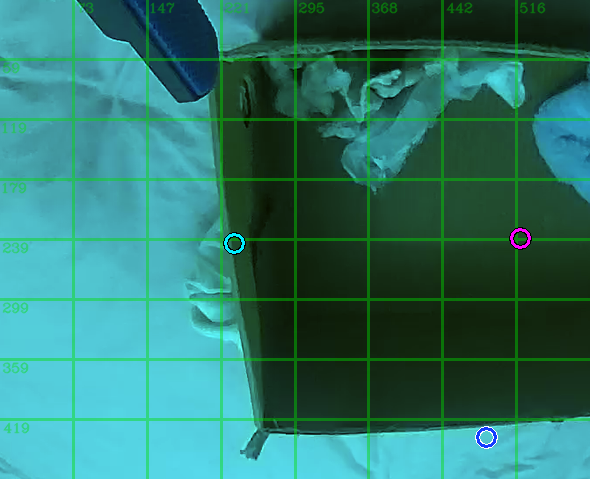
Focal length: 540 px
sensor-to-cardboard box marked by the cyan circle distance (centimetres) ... 22.7
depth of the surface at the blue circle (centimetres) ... 63.2
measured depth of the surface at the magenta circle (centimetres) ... 31.4
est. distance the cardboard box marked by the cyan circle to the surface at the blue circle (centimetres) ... 54.6
